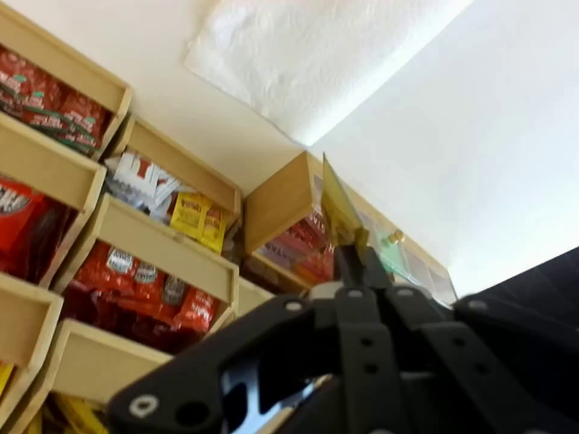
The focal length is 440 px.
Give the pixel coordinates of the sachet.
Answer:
[339, 208]

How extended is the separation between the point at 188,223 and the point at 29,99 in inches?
7.61

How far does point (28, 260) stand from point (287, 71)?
11.77 inches

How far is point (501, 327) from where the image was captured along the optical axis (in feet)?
0.371

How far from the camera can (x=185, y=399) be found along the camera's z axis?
0.087 m

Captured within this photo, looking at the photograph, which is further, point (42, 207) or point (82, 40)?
point (82, 40)

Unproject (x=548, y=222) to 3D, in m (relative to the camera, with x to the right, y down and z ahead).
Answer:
(0.379, 0.008, 0.660)

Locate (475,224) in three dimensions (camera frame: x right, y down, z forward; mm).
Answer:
(271, 11, 653)

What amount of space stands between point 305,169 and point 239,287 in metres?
0.159

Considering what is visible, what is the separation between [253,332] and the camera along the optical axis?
0.354 feet

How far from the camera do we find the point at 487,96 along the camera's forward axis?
1.636 ft

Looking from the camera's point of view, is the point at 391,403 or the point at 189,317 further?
the point at 189,317

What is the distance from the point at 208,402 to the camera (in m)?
0.088

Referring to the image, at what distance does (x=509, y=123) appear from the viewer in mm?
527

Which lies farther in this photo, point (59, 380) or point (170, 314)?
point (170, 314)

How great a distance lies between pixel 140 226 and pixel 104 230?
0.037 meters

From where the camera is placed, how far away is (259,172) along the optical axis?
0.559 meters

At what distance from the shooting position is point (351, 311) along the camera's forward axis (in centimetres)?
11.9
